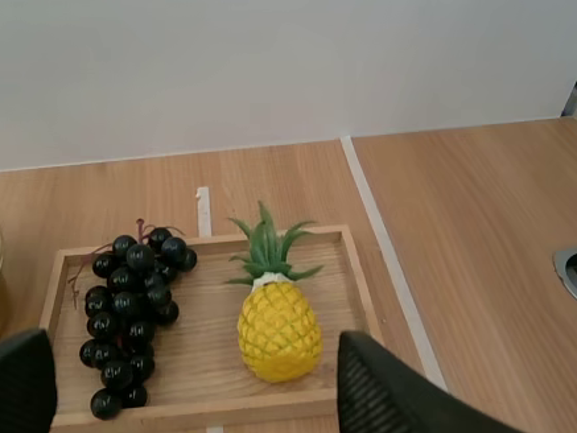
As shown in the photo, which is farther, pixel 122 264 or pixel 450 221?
pixel 450 221

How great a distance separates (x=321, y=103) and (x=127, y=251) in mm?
273

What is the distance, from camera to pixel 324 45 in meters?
0.50

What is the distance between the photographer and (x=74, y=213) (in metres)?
0.50

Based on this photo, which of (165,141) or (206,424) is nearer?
(206,424)

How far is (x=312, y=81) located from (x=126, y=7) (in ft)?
0.64

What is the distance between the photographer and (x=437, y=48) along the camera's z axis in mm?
523

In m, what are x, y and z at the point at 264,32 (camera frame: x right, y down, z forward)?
(-0.023, -0.174, 0.481)

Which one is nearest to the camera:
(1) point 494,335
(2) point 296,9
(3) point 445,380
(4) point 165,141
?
(3) point 445,380

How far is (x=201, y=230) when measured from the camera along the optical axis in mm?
488

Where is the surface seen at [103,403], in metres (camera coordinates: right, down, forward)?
(-0.120, 0.121, 0.324)

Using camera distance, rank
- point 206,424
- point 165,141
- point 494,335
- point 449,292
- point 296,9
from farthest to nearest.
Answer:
point 165,141 > point 296,9 > point 449,292 > point 494,335 > point 206,424

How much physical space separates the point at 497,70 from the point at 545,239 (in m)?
0.19

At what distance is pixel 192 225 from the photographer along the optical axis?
0.49 meters

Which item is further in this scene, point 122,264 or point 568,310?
point 568,310

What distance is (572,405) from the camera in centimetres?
37.4

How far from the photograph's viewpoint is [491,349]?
404 mm

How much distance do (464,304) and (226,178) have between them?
261mm

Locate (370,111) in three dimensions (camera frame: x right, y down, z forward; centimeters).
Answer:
(8.9, -11.5, 56.7)

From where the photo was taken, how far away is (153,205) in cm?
51.1

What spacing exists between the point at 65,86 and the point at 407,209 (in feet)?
1.17

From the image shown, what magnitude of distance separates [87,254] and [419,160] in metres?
0.35

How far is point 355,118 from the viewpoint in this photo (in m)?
0.57
